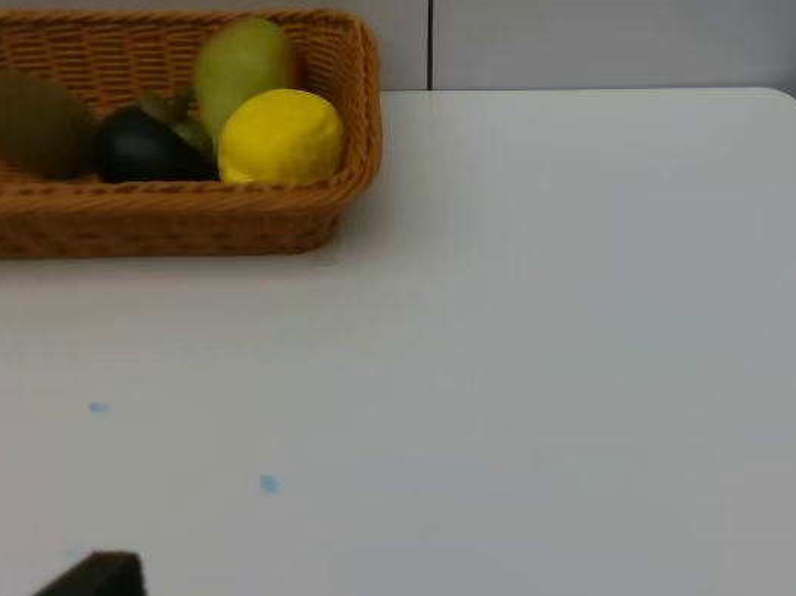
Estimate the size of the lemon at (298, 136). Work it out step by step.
Real size ≈ 6.7 cm
Opposite edges: (223, 136), (344, 136)
Size in pixels = 344 − 223 = 121 px
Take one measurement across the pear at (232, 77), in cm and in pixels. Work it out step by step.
Real size ≈ 6.6 cm
Opposite edges: (199, 104), (284, 36)
Size in pixels = √((284 − 199)² + (104 − 36)²) = 109 px
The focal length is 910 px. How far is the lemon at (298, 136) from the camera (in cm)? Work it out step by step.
Depth = focal length × real size / size in pixels = 910 × 6.7 / 121 = 50.4 cm
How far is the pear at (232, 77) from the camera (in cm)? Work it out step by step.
Depth = focal length × real size / size in pixels = 910 × 6.6 / 109 = 55.1 cm
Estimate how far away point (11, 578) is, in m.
0.40
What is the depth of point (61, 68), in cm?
60.9
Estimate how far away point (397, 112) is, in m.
0.66
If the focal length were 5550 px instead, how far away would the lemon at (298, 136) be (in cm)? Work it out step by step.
Depth = focal length × real size / size in pixels = 5550 × 6.7 / 121 = 307.3 cm
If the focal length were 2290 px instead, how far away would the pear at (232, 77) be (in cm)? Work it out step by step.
Depth = focal length × real size / size in pixels = 2290 × 6.6 / 109 = 138.7 cm
